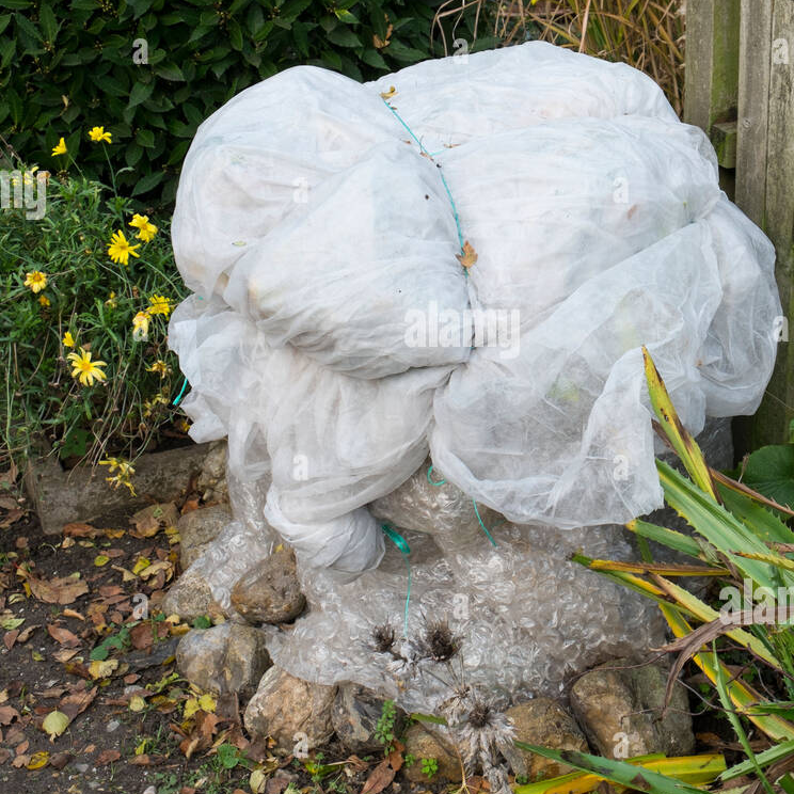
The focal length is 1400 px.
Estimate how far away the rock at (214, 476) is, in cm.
377.9
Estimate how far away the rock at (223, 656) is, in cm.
318.0
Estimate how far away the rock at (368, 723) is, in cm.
296.3
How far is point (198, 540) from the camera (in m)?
3.547
